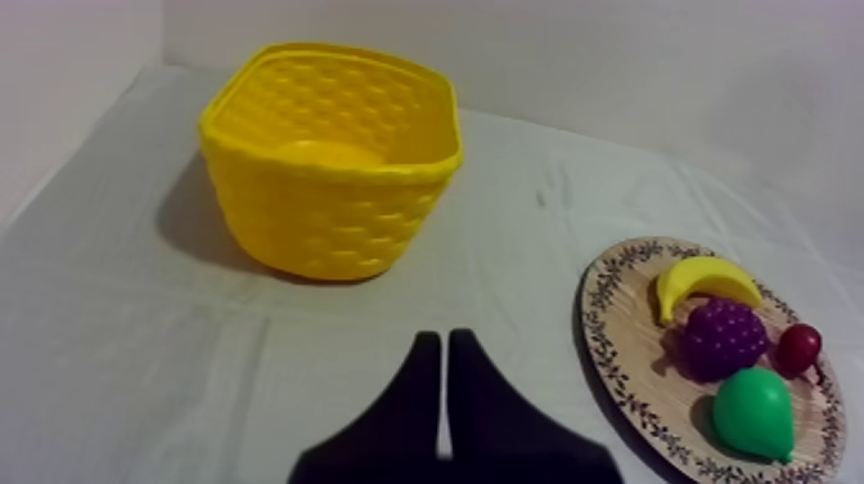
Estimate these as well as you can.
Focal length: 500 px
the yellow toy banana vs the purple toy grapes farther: The yellow toy banana
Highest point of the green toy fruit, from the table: 0.059 metres
